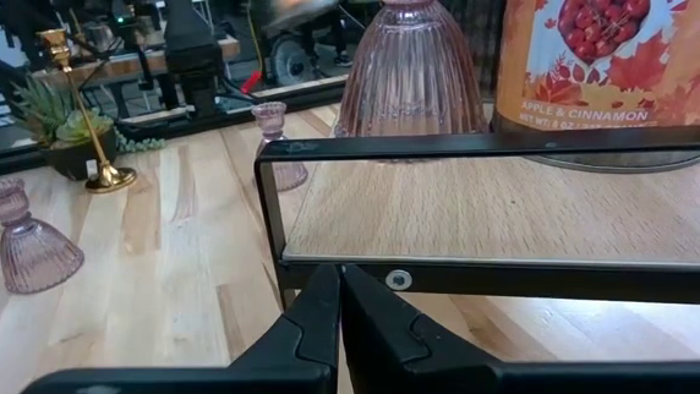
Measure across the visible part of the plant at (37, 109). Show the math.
Actual size ≈ 7.2 cm
Opposite edges: (26, 129), (52, 84)
Apparent size = √((52 − 26)² + (129 − 84)²) = 52 px
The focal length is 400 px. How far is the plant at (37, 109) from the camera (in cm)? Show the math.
Depth = focal length × actual size ÷ apparent size = 400 × 7.2 ÷ 52 = 55.4 cm
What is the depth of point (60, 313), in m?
0.328
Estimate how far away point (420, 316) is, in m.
0.075
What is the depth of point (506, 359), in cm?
24.3
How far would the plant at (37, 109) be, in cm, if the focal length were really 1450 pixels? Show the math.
Depth = focal length × actual size ÷ apparent size = 1450 × 7.2 ÷ 52 = 200.8 cm
